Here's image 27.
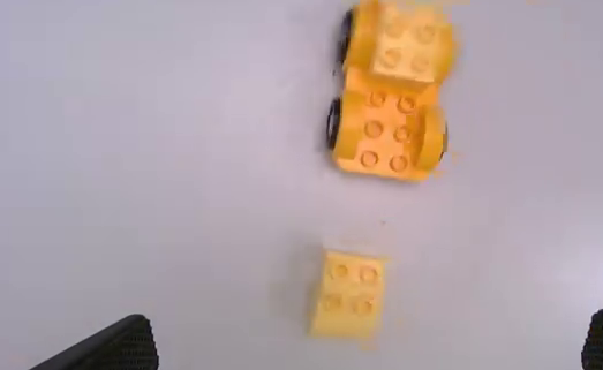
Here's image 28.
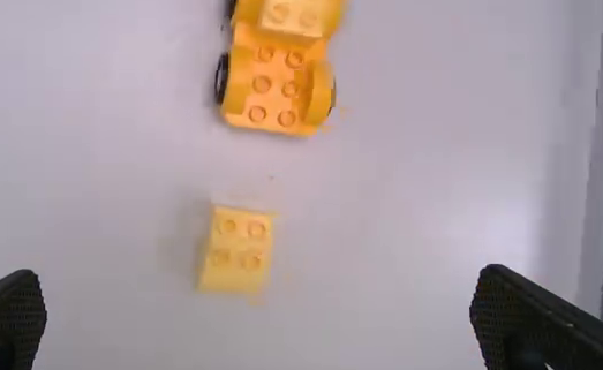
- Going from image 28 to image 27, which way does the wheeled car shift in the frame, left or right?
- Right.
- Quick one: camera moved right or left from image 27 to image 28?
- Right.
